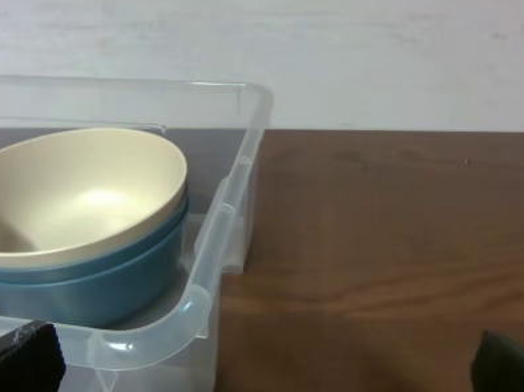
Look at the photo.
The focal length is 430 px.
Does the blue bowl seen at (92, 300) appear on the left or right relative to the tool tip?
Left

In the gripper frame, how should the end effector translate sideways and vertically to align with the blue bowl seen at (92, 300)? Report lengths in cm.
Left by 10.3 centimetres and down by 9.1 centimetres

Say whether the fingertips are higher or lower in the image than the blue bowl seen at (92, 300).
Lower

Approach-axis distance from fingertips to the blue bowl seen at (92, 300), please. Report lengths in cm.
14.1 centimetres

